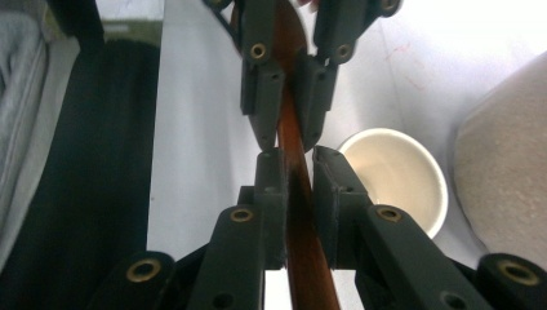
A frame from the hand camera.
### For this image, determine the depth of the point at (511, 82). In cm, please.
18.2 centimeters

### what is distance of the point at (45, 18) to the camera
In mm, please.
310 millimeters

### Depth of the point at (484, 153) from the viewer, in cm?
17.9 centimeters

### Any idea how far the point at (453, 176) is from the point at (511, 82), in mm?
78 millimeters

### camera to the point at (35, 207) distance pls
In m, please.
0.234 meters

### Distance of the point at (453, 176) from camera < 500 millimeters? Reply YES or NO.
YES

